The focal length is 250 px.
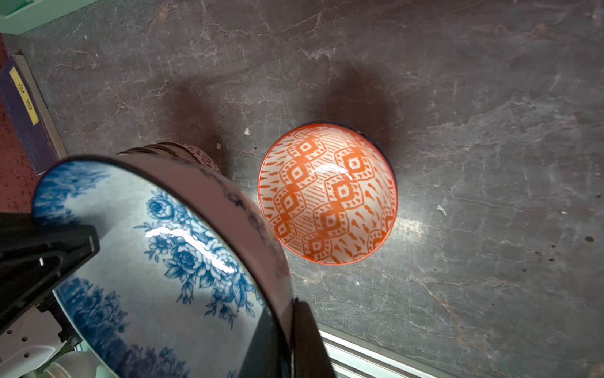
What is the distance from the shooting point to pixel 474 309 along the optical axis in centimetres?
27.3

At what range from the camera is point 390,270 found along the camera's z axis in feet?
0.951

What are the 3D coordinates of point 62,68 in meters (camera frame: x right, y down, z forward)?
(-0.391, -0.182, 0.362)

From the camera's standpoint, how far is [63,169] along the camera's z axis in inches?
3.30

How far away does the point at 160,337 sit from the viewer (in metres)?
0.132

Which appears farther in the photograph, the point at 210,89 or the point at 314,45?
the point at 210,89

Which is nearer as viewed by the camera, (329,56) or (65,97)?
(329,56)

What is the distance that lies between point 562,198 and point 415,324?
18.0 cm

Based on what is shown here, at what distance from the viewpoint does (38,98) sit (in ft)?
1.295

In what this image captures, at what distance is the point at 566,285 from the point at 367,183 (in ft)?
0.625

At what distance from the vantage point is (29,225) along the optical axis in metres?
0.094

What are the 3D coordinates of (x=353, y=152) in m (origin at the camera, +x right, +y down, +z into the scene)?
(0.045, -0.032, 0.225)

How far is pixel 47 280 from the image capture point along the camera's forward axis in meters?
0.100

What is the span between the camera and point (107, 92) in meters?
0.344

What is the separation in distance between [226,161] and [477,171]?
0.877 feet

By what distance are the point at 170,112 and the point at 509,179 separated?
378 millimetres

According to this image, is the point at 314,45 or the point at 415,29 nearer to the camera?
the point at 415,29

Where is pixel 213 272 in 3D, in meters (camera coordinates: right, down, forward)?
(-0.052, 0.045, 0.142)

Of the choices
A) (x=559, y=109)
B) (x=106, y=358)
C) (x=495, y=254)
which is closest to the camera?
(x=106, y=358)

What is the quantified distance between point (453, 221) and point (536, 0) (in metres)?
0.170

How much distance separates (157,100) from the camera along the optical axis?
1.043 feet

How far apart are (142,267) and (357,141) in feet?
0.526

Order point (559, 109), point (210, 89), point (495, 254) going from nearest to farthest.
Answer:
1. point (559, 109)
2. point (495, 254)
3. point (210, 89)
